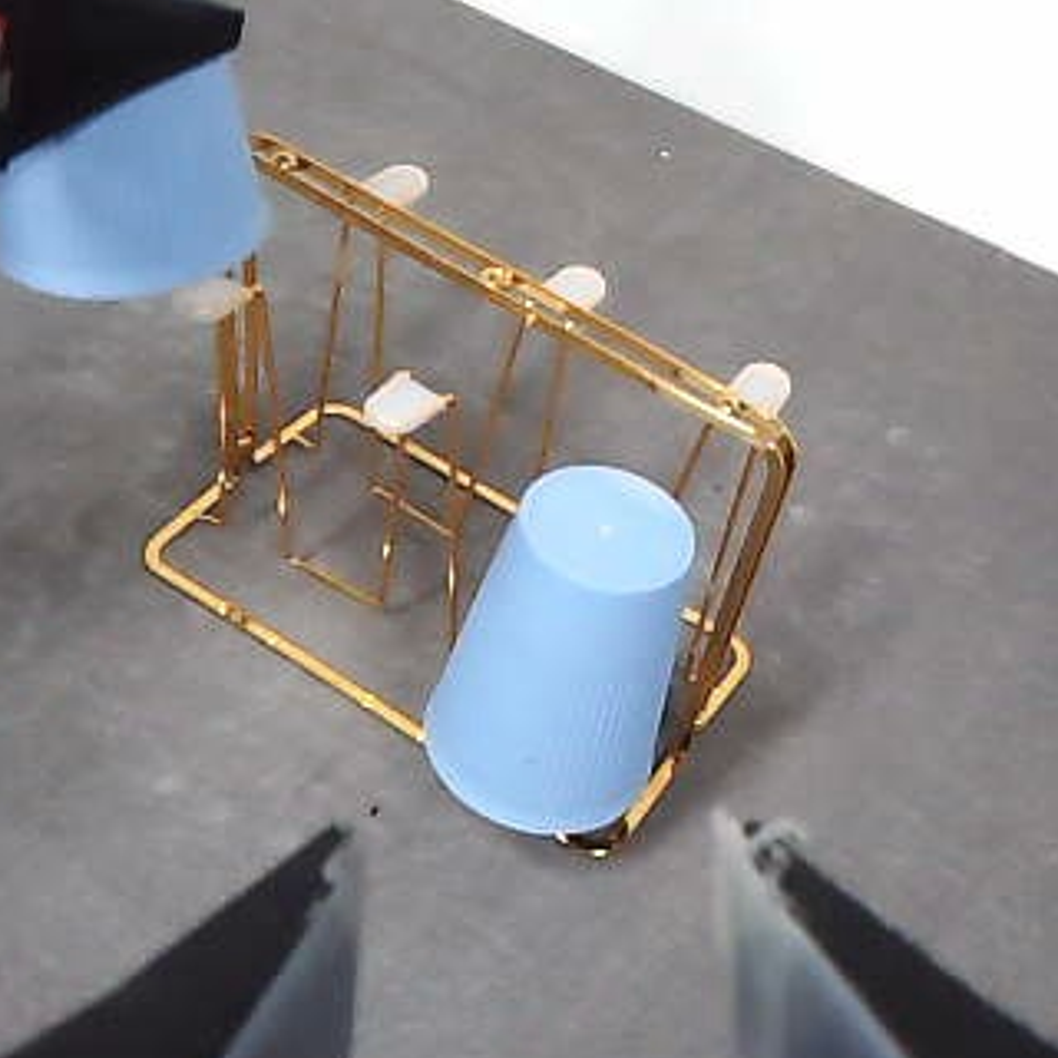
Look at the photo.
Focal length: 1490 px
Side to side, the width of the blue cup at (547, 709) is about 6.7cm.
